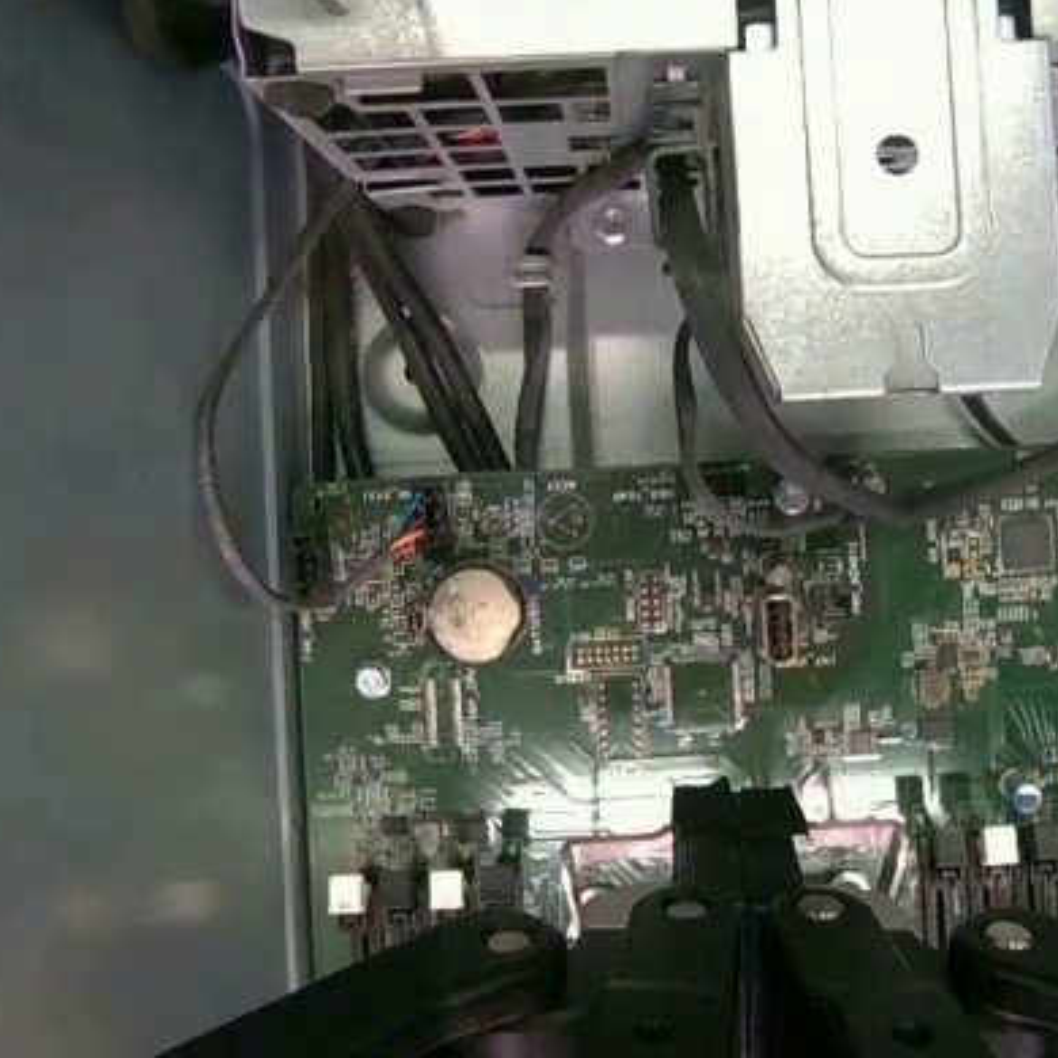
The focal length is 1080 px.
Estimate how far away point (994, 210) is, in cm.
16.0
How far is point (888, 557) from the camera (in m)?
0.241
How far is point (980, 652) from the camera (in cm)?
24.1
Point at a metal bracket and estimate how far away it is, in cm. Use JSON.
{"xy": [888, 115], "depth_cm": 16.0}
